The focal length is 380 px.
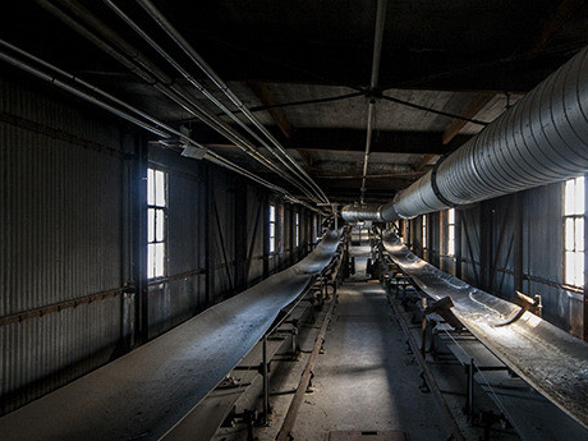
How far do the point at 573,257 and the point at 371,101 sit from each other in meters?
3.43

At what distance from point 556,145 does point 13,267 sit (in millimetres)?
4165

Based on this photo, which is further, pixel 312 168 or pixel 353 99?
pixel 312 168

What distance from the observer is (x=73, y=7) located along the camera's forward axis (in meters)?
2.06

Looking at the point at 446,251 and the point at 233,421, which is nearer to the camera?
the point at 233,421

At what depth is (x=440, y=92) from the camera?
383 centimetres

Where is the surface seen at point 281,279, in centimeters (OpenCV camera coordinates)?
(-17, 140, 912)

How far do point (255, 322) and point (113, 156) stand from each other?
8.72ft

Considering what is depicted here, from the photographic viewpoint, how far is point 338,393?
4.45 metres

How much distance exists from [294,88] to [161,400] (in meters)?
3.10

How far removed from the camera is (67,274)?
13.5 ft

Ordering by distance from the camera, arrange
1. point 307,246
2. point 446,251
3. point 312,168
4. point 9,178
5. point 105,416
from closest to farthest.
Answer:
1. point 105,416
2. point 9,178
3. point 312,168
4. point 446,251
5. point 307,246

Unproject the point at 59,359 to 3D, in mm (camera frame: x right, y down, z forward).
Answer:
(-2151, 1330, 4045)

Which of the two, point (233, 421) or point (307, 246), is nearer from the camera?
point (233, 421)

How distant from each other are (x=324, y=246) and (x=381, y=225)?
421cm

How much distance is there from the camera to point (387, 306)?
915 cm

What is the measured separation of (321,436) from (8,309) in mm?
2853

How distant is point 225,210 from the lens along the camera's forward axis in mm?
8580

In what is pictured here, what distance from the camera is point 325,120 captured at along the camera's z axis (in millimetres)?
5183

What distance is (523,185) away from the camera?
116 inches

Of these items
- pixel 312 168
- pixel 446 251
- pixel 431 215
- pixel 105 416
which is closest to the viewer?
pixel 105 416

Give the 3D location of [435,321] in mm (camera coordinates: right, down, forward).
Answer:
(2253, 1587, 5560)

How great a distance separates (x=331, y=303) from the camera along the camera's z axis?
9.01m
